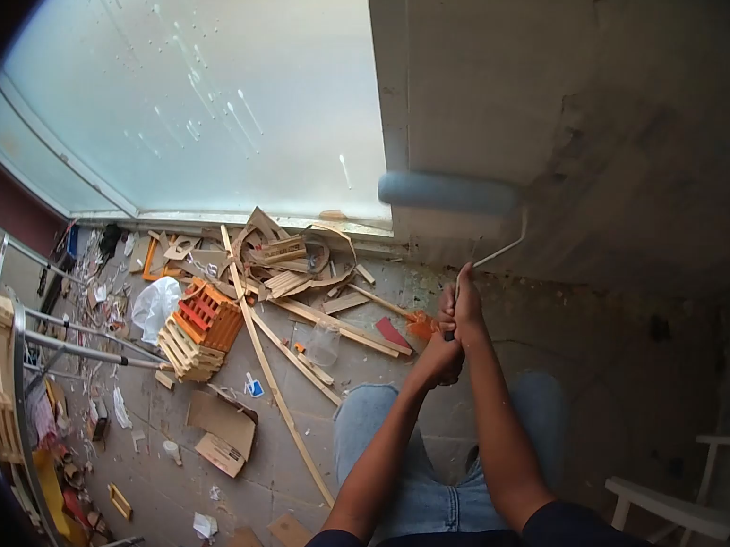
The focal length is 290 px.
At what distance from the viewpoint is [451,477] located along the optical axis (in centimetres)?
66.3

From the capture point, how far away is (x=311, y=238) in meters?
0.919

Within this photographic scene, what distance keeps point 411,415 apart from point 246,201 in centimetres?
77.3

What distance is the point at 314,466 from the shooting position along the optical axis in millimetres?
712

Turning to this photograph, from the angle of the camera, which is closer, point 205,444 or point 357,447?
point 357,447

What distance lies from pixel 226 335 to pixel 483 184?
811 mm

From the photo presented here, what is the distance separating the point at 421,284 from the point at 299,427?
0.567 metres

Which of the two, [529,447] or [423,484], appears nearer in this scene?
[529,447]

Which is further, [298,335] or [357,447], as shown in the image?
[298,335]

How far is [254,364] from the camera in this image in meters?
0.845

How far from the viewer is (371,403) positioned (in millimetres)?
472

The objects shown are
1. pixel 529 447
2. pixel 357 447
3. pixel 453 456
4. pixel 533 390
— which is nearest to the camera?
pixel 529 447

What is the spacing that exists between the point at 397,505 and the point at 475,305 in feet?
1.183

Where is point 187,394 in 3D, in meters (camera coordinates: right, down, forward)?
(-0.638, 0.420, 0.815)

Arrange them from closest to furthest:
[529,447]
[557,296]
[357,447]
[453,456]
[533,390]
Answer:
[529,447]
[533,390]
[357,447]
[453,456]
[557,296]

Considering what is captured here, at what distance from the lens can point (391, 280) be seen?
2.869ft

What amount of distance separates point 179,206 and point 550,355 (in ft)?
4.625

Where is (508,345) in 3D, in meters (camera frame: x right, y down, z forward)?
(0.412, 0.212, 0.750)

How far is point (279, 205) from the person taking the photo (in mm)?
831

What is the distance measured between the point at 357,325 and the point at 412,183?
1.619 ft

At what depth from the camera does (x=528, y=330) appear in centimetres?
75.2

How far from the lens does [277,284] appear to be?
0.855m

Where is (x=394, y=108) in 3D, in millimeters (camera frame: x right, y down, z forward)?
(36, -234, 363)
